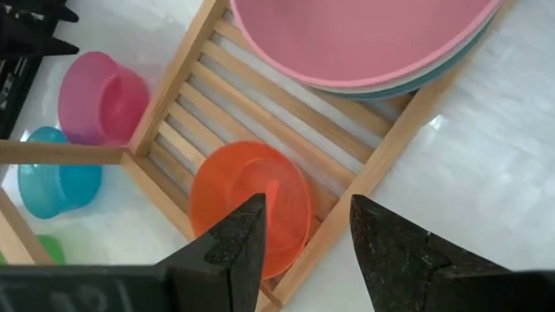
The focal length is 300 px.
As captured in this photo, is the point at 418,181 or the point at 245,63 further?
the point at 245,63

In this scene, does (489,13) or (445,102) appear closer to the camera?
(489,13)

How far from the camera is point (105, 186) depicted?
0.411 metres

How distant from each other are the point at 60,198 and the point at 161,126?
6.85 inches

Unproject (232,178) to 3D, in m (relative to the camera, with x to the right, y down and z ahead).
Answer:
(-0.047, 0.023, 0.310)

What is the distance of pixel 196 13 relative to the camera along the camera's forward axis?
330 mm

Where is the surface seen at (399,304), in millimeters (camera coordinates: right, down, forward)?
(28, 35, 69)

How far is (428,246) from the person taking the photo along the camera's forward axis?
0.065 meters

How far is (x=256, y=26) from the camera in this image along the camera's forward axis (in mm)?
183

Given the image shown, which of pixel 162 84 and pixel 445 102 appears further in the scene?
pixel 162 84

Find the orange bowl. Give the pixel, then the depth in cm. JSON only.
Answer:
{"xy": [227, 186], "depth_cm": 31.0}

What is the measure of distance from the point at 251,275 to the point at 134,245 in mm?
362

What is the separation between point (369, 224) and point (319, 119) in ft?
0.667

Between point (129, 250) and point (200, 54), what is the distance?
0.263 meters

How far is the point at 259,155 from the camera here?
0.297 m

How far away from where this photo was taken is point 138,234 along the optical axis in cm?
38.0

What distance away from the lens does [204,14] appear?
32.5cm

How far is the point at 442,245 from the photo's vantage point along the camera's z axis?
0.218ft
